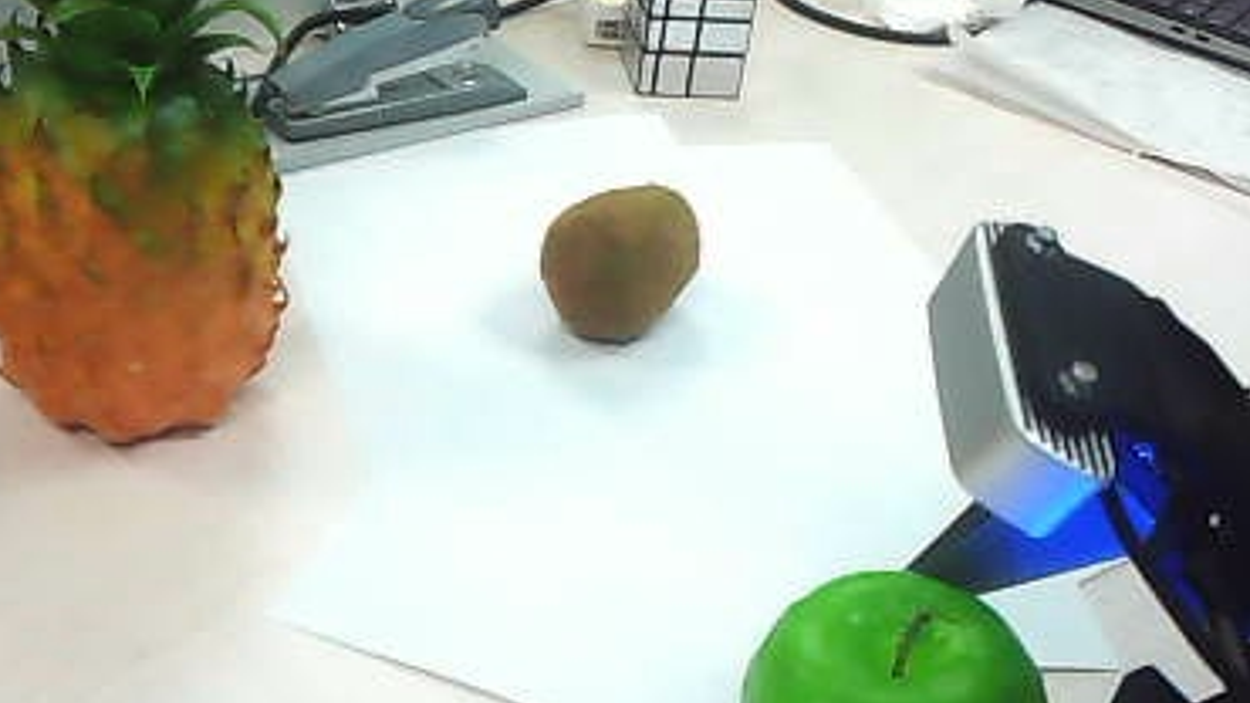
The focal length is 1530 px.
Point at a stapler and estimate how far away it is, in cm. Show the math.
Position in the image: (400, 65)
Endpoints: (375, 22), (400, 124)
Size in pixels = √((400 - 375)² + (124 - 22)²) = 105 px
Physical size ≈ 4.9 cm
Distance from the camera = focal length × physical size / size in pixels = 1530 × 4.9 / 105 = 71.4 cm
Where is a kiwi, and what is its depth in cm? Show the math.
Position in the image: (619, 251)
Endpoints: (552, 298), (697, 225)
Size in pixels = √((697 - 552)² + (298 - 225)²) = 162 px
Physical size ≈ 6.5 cm
Distance from the camera = focal length × physical size / size in pixels = 1530 × 6.5 / 162 = 61.4 cm
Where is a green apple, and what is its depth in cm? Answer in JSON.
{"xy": [890, 691], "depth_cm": 37.9}
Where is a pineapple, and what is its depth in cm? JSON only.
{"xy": [123, 201], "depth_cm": 46.9}
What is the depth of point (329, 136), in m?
0.72
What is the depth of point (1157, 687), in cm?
32.2
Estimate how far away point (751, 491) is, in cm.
54.5
